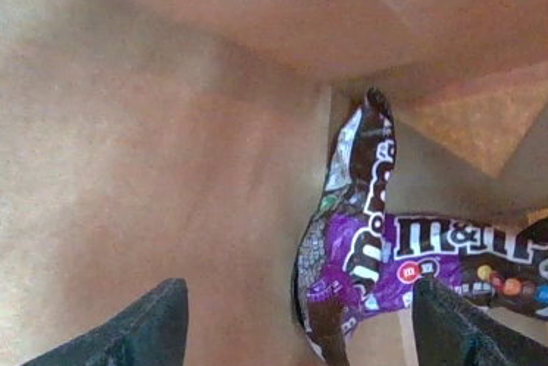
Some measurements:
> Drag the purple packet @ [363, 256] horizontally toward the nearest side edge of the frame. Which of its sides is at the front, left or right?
right
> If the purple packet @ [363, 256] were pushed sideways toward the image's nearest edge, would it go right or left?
right
